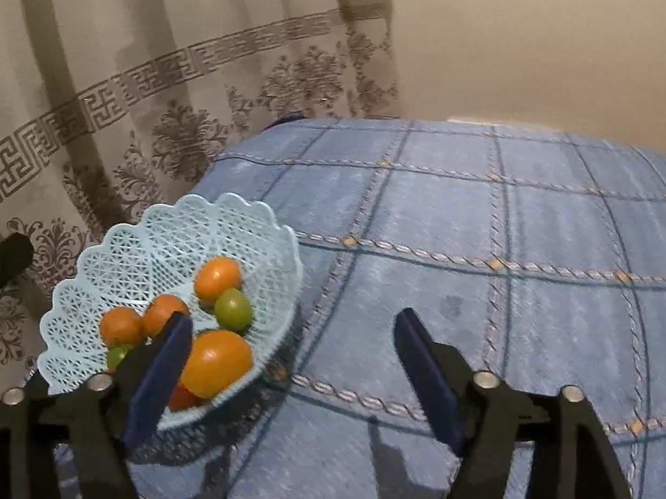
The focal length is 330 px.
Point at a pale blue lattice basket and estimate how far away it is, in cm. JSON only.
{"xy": [139, 262], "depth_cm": 29.2}
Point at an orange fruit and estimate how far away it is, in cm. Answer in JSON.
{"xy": [219, 358], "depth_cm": 16.1}
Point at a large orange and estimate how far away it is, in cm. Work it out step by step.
Position in the image: (219, 274)
Edge pixels: (195, 293), (237, 263)
Span in the image = √((237 - 195)² + (293 - 263)²) = 52 px
Physical span ≈ 4.1 cm
Depth = focal length × physical span / span in the image = 330 × 4.1 / 52 = 26.0 cm
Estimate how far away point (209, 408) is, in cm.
14.3
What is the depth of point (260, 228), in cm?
26.2
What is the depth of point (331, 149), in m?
0.42
